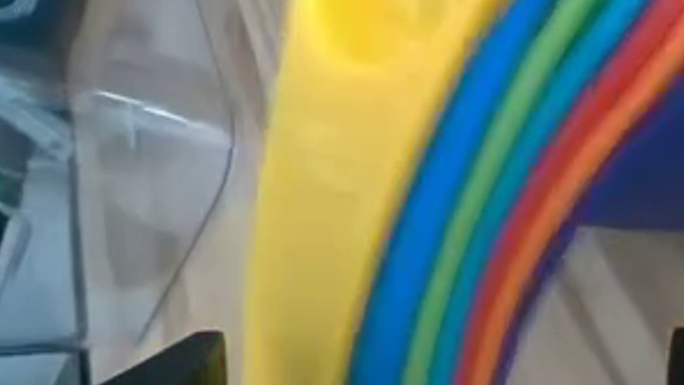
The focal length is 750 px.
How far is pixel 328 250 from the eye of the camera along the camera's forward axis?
0.10 metres

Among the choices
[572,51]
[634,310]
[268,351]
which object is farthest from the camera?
[634,310]

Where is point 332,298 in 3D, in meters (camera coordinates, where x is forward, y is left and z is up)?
(0.098, 0.001, -0.014)

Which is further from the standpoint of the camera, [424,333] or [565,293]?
[565,293]

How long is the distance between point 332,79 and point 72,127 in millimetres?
503

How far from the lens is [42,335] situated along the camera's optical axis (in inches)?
15.45

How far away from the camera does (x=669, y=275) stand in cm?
13.7

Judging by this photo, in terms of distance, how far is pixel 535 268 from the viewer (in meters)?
0.09

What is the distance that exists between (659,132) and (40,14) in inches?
22.08

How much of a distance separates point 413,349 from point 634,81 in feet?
0.14

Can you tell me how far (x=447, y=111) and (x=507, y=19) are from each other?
0.040 feet

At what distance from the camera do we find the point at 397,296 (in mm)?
92

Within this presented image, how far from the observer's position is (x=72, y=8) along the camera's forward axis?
60.1cm

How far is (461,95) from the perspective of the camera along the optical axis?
86 mm

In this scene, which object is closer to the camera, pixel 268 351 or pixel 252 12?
pixel 268 351

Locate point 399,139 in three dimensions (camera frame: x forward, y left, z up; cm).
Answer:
(9.0, -0.7, 0.6)

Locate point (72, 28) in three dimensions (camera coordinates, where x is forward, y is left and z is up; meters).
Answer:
(0.609, 0.212, 0.128)

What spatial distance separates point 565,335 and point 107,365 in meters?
0.32

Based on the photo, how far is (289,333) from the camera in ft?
0.35

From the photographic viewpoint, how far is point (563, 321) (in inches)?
6.16

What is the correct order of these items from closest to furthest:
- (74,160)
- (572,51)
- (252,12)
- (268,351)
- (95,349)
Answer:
1. (572,51)
2. (268,351)
3. (252,12)
4. (95,349)
5. (74,160)

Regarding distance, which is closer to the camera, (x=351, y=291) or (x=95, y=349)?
(x=351, y=291)
